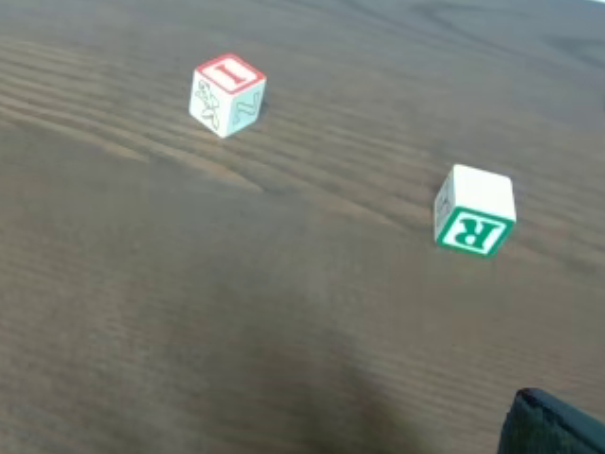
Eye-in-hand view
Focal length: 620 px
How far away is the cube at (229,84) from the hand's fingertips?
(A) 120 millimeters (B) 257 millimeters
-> B
